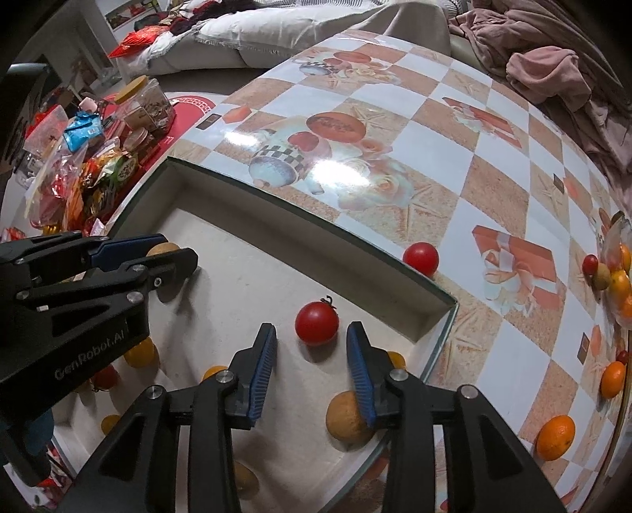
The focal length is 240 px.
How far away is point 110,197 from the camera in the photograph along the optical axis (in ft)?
1.171

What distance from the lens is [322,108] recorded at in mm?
191

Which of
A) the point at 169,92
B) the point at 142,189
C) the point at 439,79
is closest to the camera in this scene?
the point at 142,189

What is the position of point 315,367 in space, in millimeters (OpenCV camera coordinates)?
(3, 53, 123)

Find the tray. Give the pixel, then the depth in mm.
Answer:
[316, 221], 117 mm

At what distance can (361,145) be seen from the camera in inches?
6.72

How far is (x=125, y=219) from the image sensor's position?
0.137 meters

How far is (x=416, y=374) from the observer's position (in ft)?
0.312

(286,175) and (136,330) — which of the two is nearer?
(136,330)

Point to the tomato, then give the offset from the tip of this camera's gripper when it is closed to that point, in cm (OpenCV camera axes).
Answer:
[317,324], offset (0.2, -1.1, -1.7)

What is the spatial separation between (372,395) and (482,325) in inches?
3.93

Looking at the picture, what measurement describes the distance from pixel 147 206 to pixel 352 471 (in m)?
0.211

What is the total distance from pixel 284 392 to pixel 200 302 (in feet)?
0.243

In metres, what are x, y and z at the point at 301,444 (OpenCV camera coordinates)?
(-0.005, 0.096, 0.108)

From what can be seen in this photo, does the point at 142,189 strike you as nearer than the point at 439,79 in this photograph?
Yes

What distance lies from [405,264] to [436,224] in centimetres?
6.4

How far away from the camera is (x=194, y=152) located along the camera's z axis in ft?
0.620

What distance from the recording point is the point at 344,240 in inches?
4.51

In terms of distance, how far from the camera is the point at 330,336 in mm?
116
